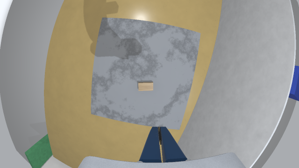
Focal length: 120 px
The camera is separated from point (39, 63) by 126 cm.
The camera is separated from point (35, 102) by 139 cm.
The camera is separated from point (79, 14) by 37 cm.
The camera is separated from point (74, 18) by 37 cm.
The camera is separated from the block located at (146, 86) by 40 cm.
The camera is separated from point (201, 151) by 66 cm.
The vector from point (35, 102) to the block located at (146, 86) has a length of 236 cm.
The distance from the camera to point (227, 23) minus the distance to point (219, 133) comes out to 17 cm.
